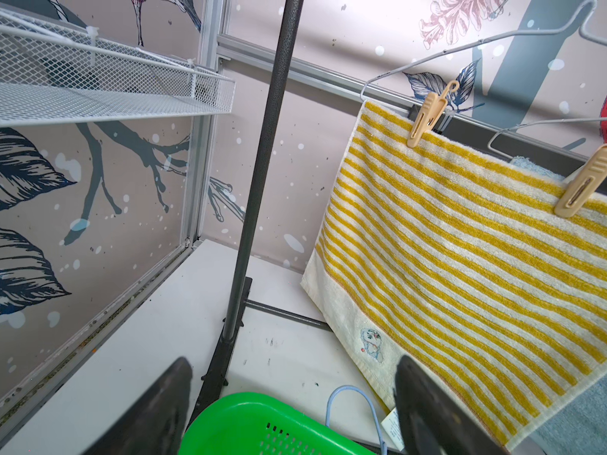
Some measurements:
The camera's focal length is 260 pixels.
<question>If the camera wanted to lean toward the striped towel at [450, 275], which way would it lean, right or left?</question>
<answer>Right.</answer>
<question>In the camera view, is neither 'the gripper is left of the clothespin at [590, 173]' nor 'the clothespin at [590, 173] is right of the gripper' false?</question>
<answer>Yes.</answer>
